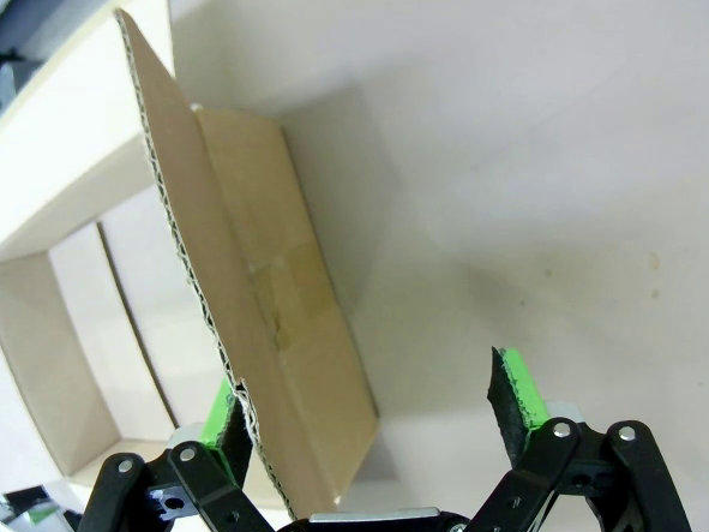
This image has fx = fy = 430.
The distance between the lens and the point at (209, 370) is 0.382 m.
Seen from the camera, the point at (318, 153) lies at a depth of 0.304 m.
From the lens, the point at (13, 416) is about 0.361 m away.
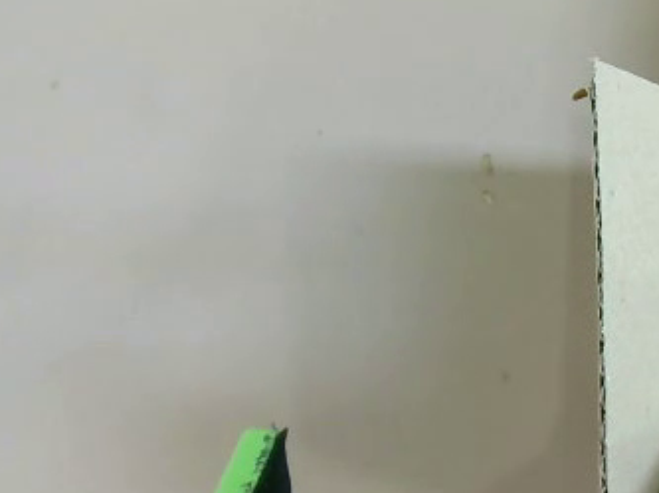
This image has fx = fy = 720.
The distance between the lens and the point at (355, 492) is 0.292 m.
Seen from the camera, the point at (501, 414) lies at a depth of 0.296 m.
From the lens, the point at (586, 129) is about 0.305 m away.
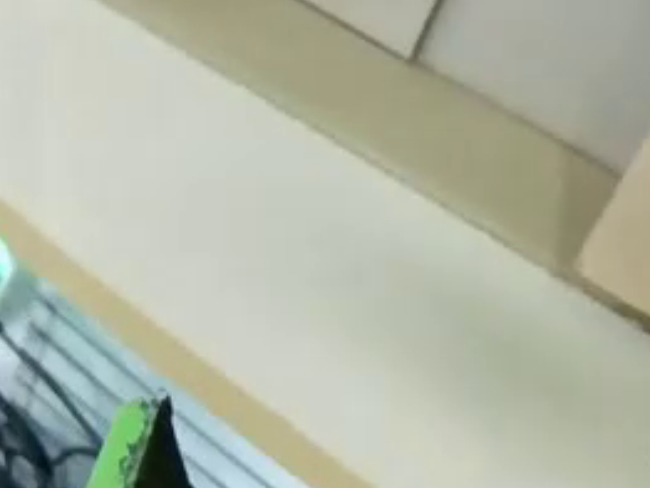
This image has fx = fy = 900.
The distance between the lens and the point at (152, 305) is 0.295 m.
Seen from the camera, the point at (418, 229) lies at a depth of 0.236 m.
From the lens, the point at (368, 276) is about 0.248 m away.
